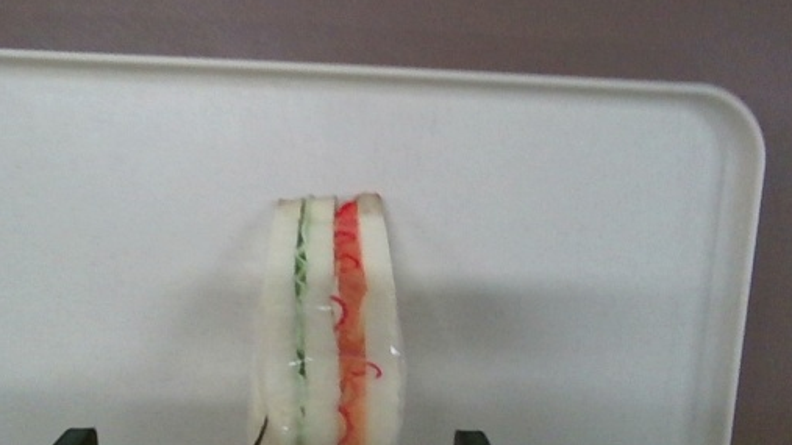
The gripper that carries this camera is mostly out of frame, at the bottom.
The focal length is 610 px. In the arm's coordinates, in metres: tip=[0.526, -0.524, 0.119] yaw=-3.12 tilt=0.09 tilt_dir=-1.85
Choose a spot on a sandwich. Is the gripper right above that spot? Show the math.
Sandwich: at (327, 395)
Going straight down, the gripper lands at: (286, 393)
Gap right in the picture ≈ 0.014 m
Gap up in the picture ≈ -0.001 m
Picture right, in the arm's axes = (cos(yaw), sin(yaw)) = (cos(-3.12), sin(-3.12)) = (-1.000, -0.022)
Picture up, in the arm's axes = (-sin(yaw), cos(yaw)) = (0.022, -1.000)
Move = gap right · picture right + gap up · picture up = 0.014 · (-1.000, -0.022) + (-0.001) · (0.022, -1.000) = (-0.014, 0.001) m
Goal = tip + move = (0.526, -0.524) + (-0.014, 0.001) = (0.512, -0.523) m
Distance to move = √((-0.014)² + 0.001²) = 0.014 m
Lined up (within 0.02 m)? 0.014 < 0.02, so yes
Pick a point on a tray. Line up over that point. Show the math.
Tray: at (57, 206)
Going straight down, the gripper lands at: (286, 393)
Gap right in the picture ≈ -0.104 m
Gap up in the picture ≈ 0.062 m
Picture right, in the arm's axes = (cos(yaw), sin(yaw)) = (cos(-3.12), sin(-3.12)) = (-1.000, -0.022)
Picture up, in the arm's axes = (-sin(yaw), cos(yaw)) = (0.022, -1.000)
Move = gap right · picture right + gap up · picture up = -0.104 · (-1.000, -0.022) + 0.062 · (0.022, -1.000) = (0.105, -0.060) m
Goal = tip + move = (0.526, -0.524) + (0.105, -0.060) = (0.631, -0.584) m
Distance to move = √(0.105² + (-0.060)²) = 0.121 m
Lined up before the move (within 0.02 m)? 0.121 ≥ 0.02, so no
